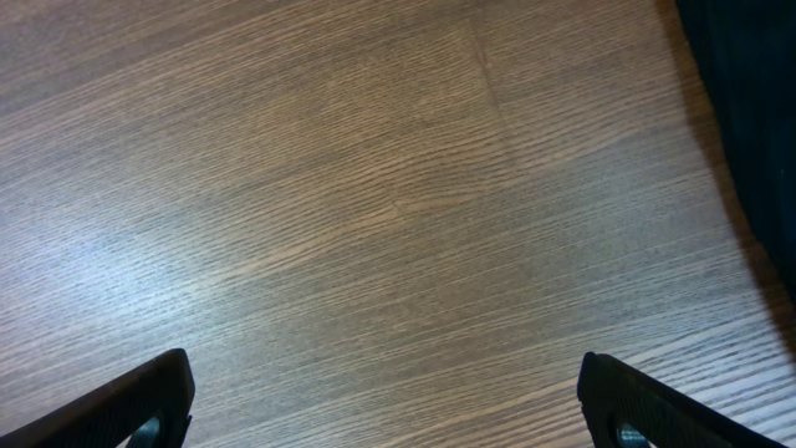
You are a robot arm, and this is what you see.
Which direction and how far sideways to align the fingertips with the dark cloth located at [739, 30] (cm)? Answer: 18.7 centimetres right.
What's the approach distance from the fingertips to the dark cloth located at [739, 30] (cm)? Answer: 17.2 centimetres.
